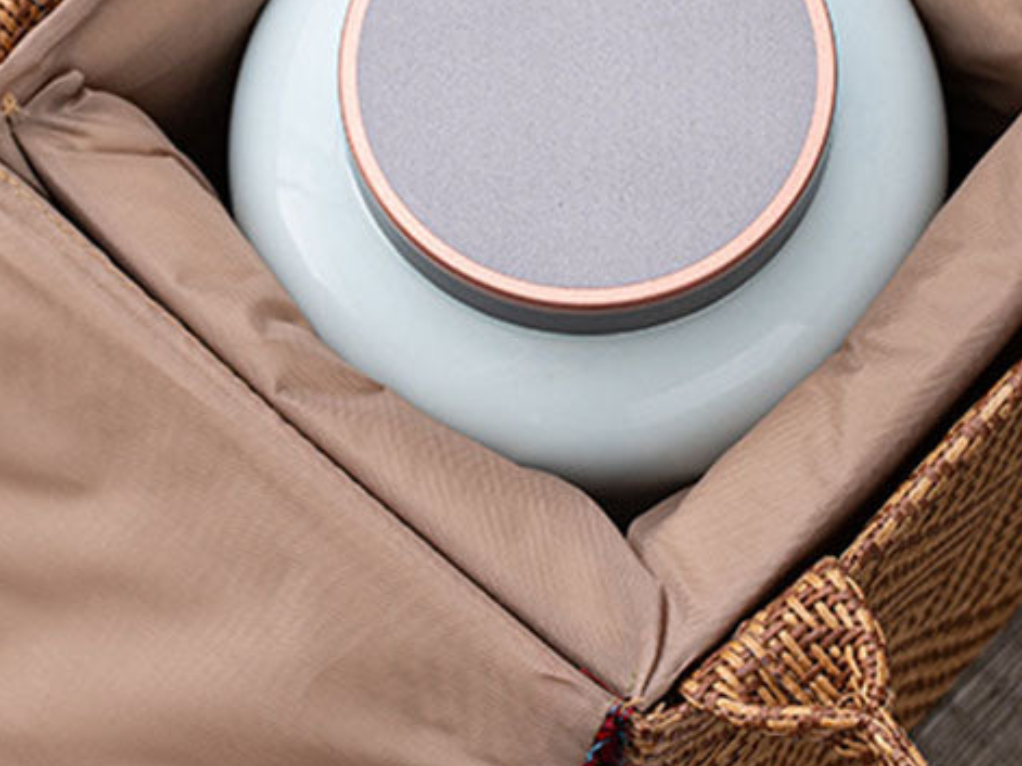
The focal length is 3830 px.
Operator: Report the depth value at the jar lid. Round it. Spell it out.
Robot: Eighty-seven centimetres
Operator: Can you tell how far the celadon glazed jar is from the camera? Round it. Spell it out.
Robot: Eighty-six centimetres
